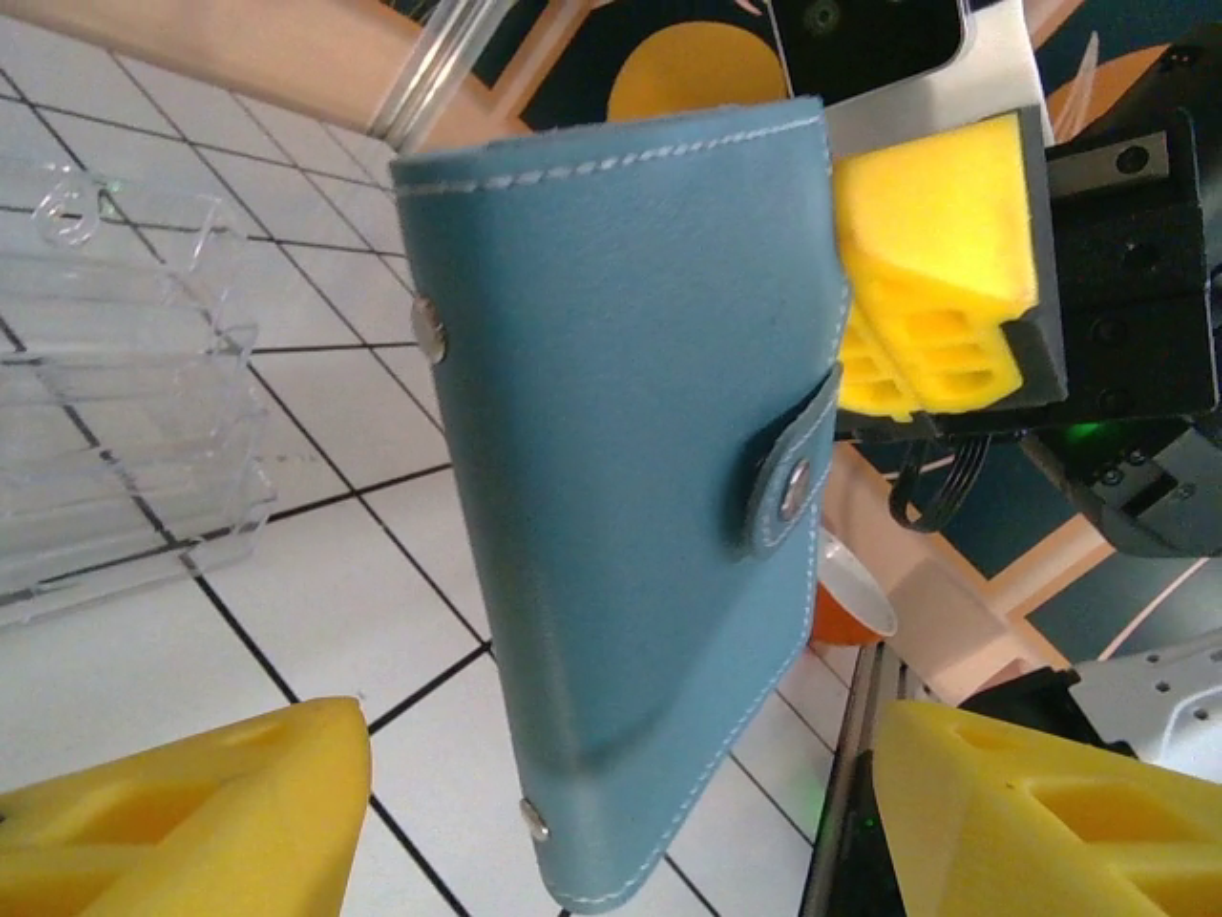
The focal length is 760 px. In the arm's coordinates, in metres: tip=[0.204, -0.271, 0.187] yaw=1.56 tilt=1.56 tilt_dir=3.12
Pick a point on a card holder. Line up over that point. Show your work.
Card holder: pixel (611, 478)
Spot straight below the gripper: (609, 745)
Offset right in the image ~ -0.022 m
Offset up in the image ~ 0.007 m
Image right, in the arm's axes = (cos(yaw), sin(yaw)) = (cos(1.56), sin(1.56)) = (0.011, 1.000)
Image up, in the arm's axes = (-sin(yaw), cos(yaw)) = (-1.000, 0.011)
Move = offset right * image right + offset up * image up = -0.022 * (0.011, 1.000) + 0.007 * (-1.000, 0.011) = (-0.007, -0.022) m
Goal = tip + move = (0.204, -0.271) + (-0.007, -0.022) = (0.197, -0.293) m
Distance to move = sqrt((-0.007)**2 + (-0.022)**2) = 0.023 m
Already lined up (within 0.02 m)? 0.023 >= 0.02, so no
